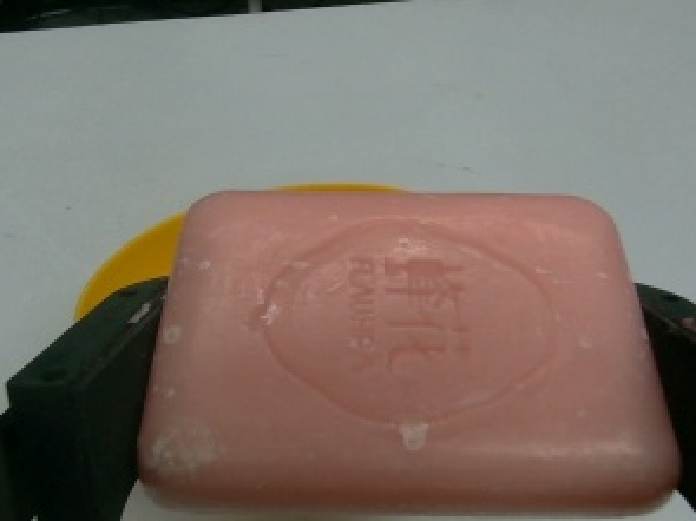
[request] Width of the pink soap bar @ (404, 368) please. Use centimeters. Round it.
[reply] approx. 4 cm
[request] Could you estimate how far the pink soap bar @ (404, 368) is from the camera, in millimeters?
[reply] approx. 66 mm
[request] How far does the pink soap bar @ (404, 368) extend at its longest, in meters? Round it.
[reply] approx. 0.07 m
